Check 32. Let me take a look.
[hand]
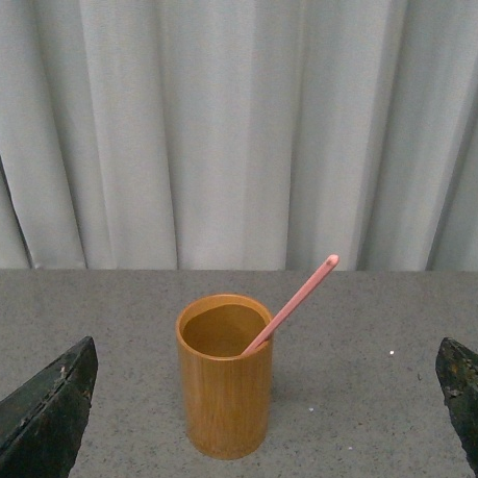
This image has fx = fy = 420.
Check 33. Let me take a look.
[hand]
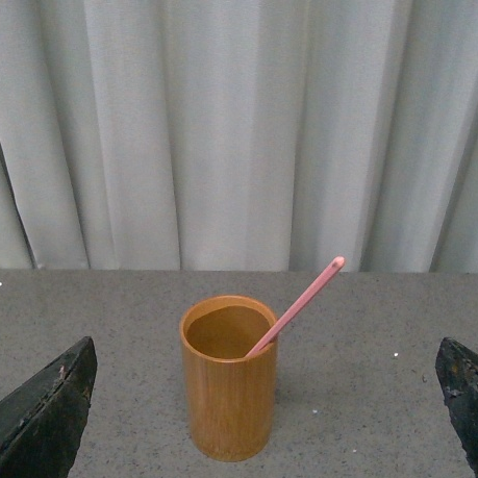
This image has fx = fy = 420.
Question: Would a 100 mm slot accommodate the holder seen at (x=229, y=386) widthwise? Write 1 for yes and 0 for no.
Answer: 1

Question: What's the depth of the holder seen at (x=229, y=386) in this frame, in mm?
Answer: Looks like 325 mm.

